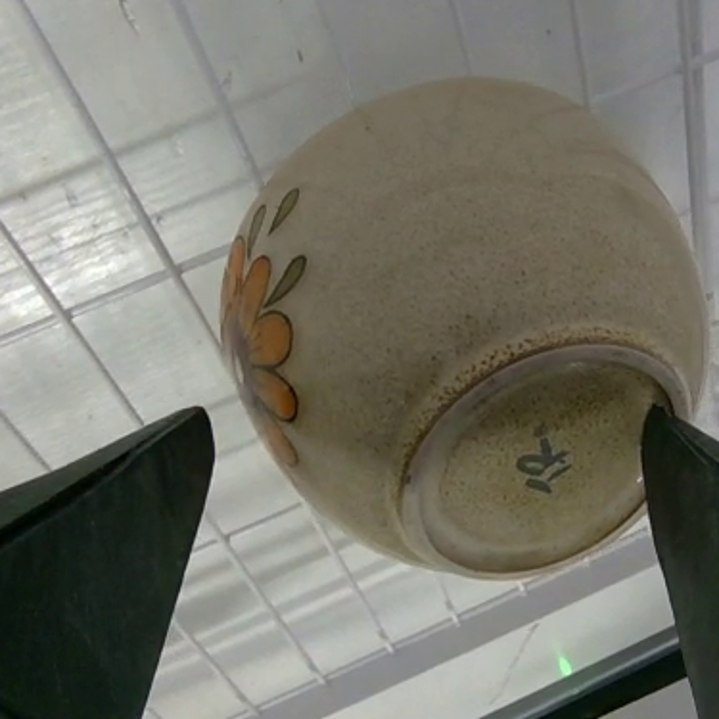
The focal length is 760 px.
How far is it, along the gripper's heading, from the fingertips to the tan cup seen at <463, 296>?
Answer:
0.5 cm.
